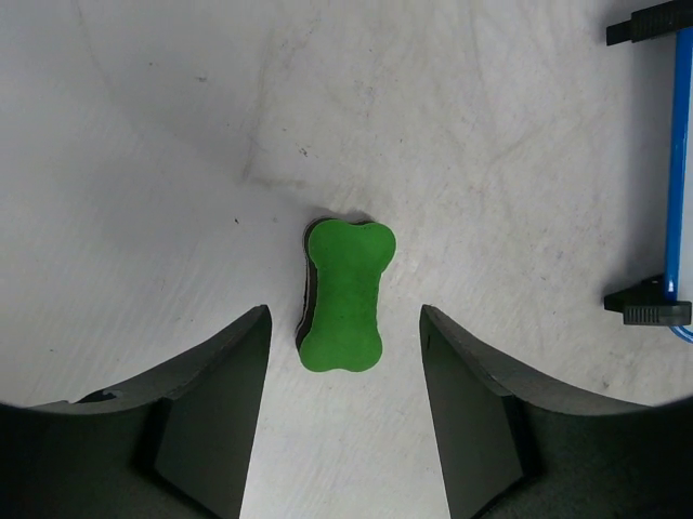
The green eraser seen at column 344, row 295 has a depth from the camera of 19.1 cm.
The spot at pixel column 362, row 284 lies at roughly 19.2 cm from the camera.
distance from the spot at pixel column 557, row 341 to the green eraser seen at column 344, row 295 is roughly 14.3 cm
The distance between the lens and the spot at pixel column 306, row 129 is 18.7 cm.
Measured from the camera, the spot at pixel column 69, row 208 is 17.1 cm away.
The distance between the lens and the spot at pixel column 23, row 197 is 16.7 cm.
Relative to the camera, the spot at pixel column 610, row 297 sits at a depth of 24.9 cm.
The camera is separated from the spot at pixel column 646, row 74 by 22.1 cm.
